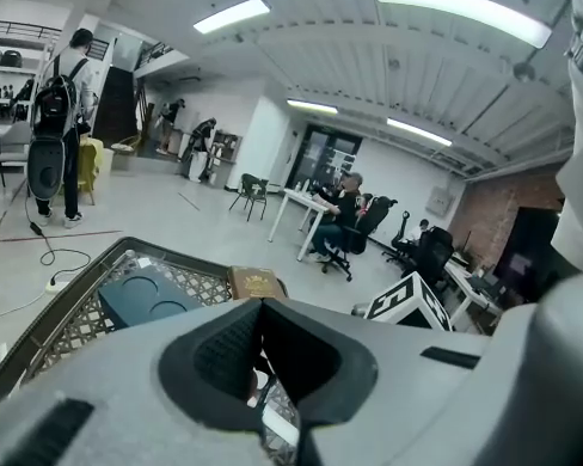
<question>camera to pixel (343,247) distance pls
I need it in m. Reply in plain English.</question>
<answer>Looks like 2.38 metres.</answer>
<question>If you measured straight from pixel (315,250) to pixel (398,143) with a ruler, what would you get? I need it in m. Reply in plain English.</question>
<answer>About 3.78 metres apart.</answer>
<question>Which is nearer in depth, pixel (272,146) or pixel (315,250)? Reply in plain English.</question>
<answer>I'd say pixel (315,250).</answer>
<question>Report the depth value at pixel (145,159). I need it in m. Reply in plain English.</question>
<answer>Roughly 2.66 metres from the viewpoint.</answer>
